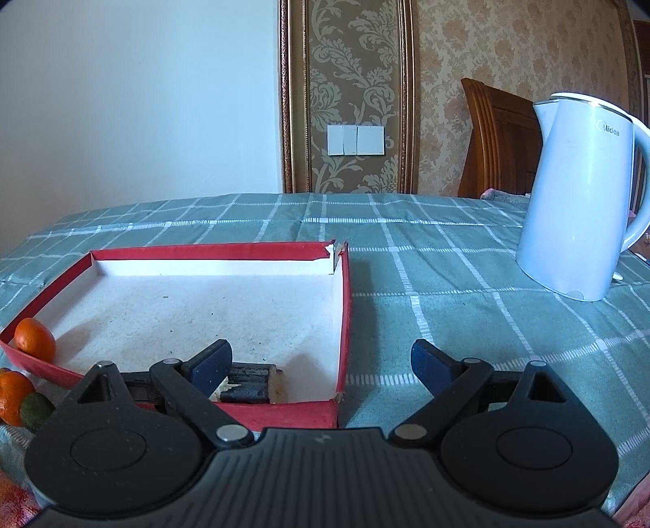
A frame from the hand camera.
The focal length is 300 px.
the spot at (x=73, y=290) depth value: 27.0 cm
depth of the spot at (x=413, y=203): 55.2 cm
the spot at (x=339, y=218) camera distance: 47.5 cm
